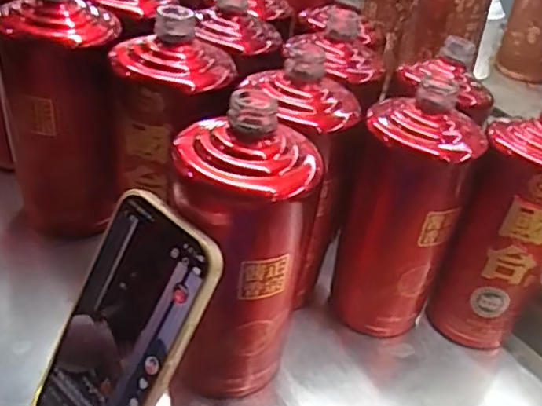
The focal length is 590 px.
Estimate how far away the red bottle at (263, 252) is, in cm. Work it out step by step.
Edges: (247, 88), (247, 395)
Physical size ≈ 18.9 cm
Apparent size = 395 − 88 = 307 px
Depth = focal length × physical size / apparent size = 590 × 18.9 / 307 = 36.3 cm
